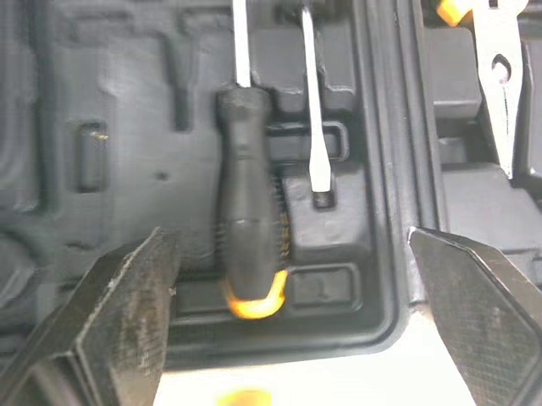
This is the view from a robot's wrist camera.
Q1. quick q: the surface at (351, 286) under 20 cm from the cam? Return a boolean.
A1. true

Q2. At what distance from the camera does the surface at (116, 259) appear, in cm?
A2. ~6.8 cm

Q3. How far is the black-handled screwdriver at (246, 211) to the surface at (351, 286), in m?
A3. ~0.049 m

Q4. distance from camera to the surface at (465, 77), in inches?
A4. ~5.1 in

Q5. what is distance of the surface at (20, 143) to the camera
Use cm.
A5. ~12.3 cm

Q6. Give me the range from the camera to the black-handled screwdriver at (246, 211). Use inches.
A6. ~4.4 in

